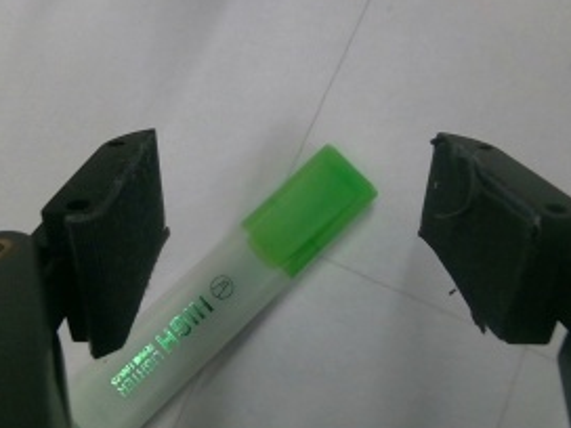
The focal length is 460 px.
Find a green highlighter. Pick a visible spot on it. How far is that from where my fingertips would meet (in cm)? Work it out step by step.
Where the fingertips would meet: pixel (284, 188), depth ≈ 10.8 cm
Green highlighter: pixel (240, 288), depth ≈ 13.8 cm
Forward = object depth - fingertip depth = 13.8 - 10.8 = 3.0 cm
Right of the fingertips ≈ -1.2 cm
Down from the fingertips ≈ 2.9 cm
Straight-line distance = √(forward² + right² + down²) = √(3.0² + (-1.2)² + 2.9²) = 4.3 cm
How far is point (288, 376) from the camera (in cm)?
14.6
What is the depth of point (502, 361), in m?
0.144
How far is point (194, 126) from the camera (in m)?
0.161
